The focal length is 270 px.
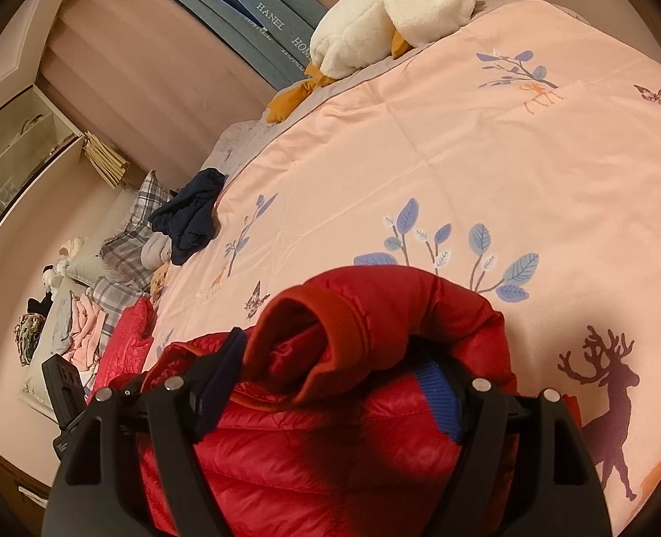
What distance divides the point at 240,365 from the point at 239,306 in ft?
0.998

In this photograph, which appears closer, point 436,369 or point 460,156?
point 436,369

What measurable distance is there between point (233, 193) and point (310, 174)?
11.20 inches

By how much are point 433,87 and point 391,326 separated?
450 millimetres

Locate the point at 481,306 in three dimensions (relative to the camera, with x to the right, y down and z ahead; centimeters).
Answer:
(6.3, 1.6, 9.8)

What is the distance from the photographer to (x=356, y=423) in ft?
0.418

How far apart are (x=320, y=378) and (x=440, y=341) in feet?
0.166

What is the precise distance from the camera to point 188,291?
608mm

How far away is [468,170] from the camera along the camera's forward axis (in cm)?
22.0

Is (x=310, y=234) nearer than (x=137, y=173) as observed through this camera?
Yes

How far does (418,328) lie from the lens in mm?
92

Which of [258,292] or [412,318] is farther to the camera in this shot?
[258,292]

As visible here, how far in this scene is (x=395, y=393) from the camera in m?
0.120

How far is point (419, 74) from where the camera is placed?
0.375m

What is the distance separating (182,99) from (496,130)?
1.481 m

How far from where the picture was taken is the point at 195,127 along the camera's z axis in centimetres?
119.2

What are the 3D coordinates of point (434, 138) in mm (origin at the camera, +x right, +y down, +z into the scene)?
(128, -159, 281)

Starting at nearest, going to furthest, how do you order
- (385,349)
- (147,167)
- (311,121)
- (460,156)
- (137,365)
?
(385,349) < (460,156) < (311,121) < (137,365) < (147,167)

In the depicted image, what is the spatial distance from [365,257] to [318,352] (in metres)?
0.170

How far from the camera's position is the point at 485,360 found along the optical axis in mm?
91

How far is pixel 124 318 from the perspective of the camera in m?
0.713

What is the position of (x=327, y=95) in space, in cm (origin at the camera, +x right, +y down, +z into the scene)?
(-0.7, -38.5, 50.3)

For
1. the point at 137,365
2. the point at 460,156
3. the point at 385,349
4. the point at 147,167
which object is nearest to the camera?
the point at 385,349
